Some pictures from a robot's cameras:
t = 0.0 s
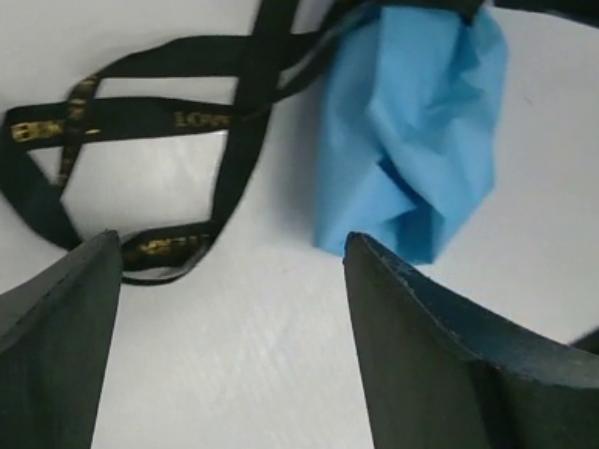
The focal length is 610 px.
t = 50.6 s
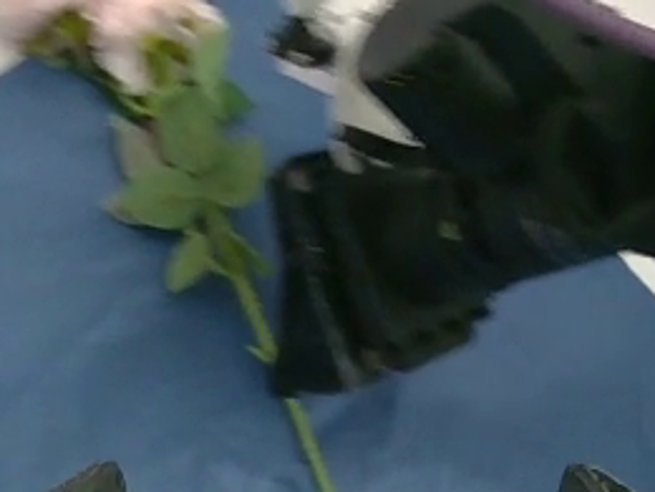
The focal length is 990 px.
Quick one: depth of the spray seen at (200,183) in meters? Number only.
0.533
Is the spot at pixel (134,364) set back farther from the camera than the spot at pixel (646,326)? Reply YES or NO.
NO
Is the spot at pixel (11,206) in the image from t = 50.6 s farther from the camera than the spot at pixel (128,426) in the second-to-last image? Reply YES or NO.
YES
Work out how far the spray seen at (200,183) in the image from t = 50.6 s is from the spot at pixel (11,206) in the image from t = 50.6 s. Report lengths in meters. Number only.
0.100
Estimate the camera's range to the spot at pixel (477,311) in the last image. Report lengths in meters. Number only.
0.439
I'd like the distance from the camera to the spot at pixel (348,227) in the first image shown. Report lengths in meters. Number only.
0.322
